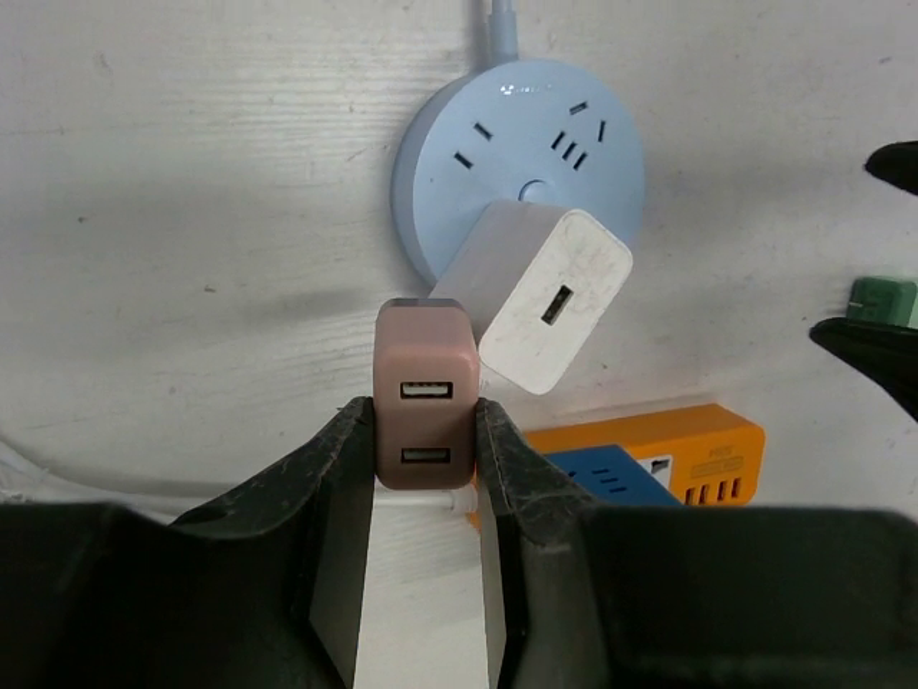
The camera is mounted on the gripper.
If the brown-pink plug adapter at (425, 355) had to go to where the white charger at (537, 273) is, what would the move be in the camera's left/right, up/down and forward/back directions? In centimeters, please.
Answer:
right 3.1 centimetres, up 2.4 centimetres and forward 3.3 centimetres
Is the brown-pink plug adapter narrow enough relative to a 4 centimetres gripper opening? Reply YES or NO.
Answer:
YES
